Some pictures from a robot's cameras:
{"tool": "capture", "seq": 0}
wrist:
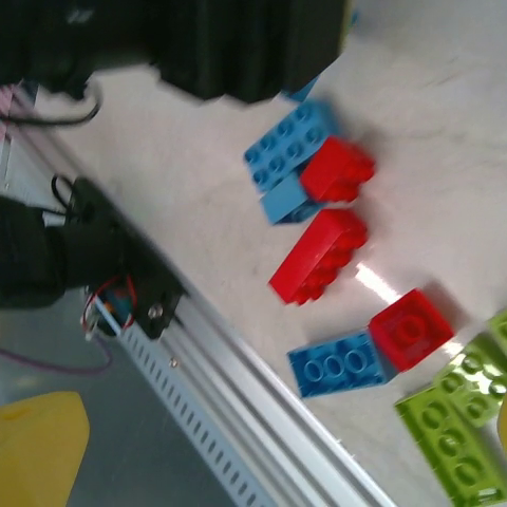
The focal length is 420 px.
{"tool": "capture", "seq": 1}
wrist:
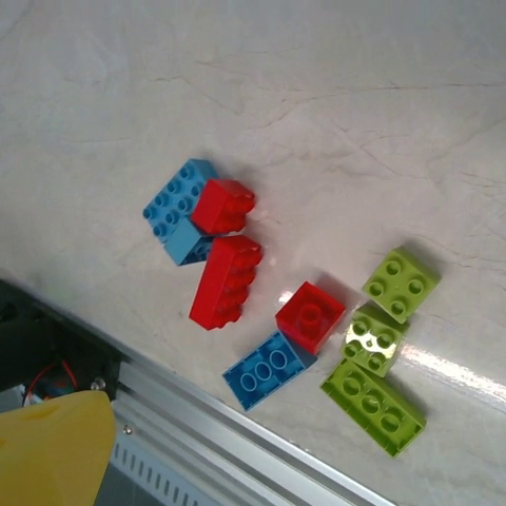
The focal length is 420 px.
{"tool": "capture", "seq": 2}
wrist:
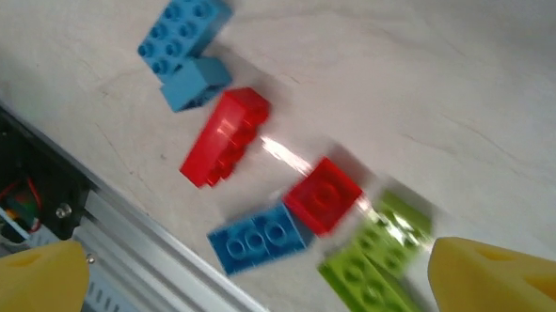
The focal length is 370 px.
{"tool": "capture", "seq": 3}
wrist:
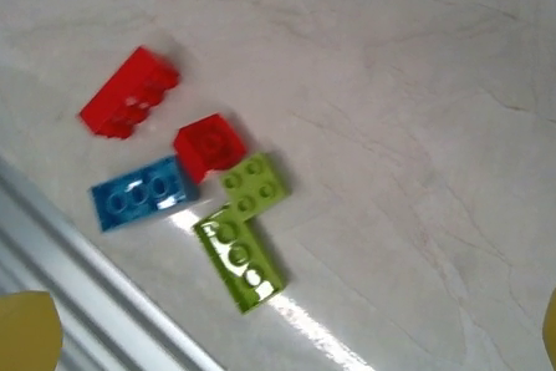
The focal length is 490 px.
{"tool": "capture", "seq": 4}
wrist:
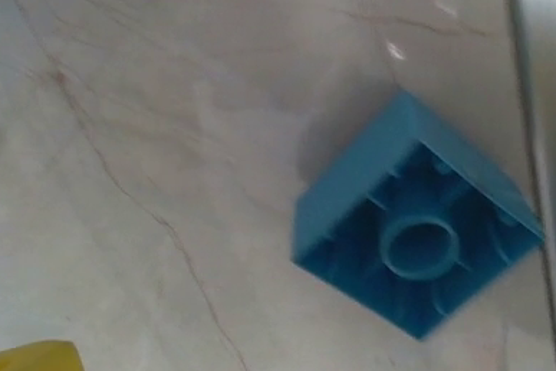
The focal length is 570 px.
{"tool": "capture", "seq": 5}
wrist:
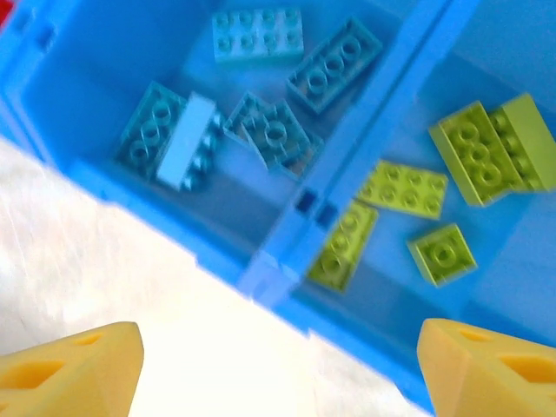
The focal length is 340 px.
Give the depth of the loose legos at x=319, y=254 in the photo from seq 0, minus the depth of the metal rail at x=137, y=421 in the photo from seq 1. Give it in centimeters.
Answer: -14 centimetres
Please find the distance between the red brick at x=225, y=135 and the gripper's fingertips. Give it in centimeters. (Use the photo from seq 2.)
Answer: 13 centimetres
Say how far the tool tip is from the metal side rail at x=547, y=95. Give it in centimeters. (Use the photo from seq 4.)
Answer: 6 centimetres
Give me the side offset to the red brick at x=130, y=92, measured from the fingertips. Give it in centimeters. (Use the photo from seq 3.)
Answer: left by 11 centimetres
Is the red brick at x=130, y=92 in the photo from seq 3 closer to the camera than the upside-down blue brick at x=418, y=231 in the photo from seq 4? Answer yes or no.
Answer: no
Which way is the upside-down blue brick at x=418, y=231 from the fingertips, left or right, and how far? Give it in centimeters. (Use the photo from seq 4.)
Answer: right by 1 centimetre
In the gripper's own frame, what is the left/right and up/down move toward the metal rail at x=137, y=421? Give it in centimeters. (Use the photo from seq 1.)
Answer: left by 16 centimetres, down by 23 centimetres
